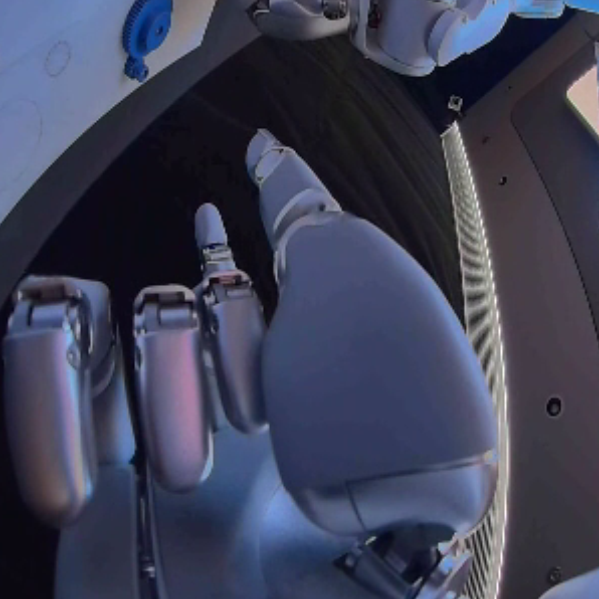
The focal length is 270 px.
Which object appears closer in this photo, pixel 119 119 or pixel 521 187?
pixel 119 119

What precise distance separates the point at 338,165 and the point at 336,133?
0.189 meters

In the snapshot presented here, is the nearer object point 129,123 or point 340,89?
point 129,123

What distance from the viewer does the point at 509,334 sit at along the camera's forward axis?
4.125ft

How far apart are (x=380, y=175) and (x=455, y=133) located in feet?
6.749

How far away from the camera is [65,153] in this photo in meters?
0.188

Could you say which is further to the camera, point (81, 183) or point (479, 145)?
point (479, 145)

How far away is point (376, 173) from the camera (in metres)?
1.310

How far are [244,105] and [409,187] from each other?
112.1 cm

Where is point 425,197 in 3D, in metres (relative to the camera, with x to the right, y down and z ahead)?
(0.859, -0.532, 1.676)

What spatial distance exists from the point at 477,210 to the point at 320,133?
5.014 ft

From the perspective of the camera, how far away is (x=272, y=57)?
105.7 cm

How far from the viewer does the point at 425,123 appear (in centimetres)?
255.2

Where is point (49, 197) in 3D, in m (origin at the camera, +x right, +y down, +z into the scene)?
(-0.255, -0.076, 0.194)

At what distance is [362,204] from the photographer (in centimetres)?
112.1

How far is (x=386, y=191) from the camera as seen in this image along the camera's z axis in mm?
1316

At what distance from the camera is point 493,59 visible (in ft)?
6.742

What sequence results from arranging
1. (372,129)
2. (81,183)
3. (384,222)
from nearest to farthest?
(81,183) → (384,222) → (372,129)

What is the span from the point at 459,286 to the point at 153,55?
1850 millimetres

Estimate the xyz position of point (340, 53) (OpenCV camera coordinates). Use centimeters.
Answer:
(32.7, -144.2, 165.2)

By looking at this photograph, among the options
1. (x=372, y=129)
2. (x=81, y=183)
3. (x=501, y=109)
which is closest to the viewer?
(x=81, y=183)

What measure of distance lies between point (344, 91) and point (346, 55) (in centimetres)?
58.6

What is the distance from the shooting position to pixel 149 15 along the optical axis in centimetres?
15.5
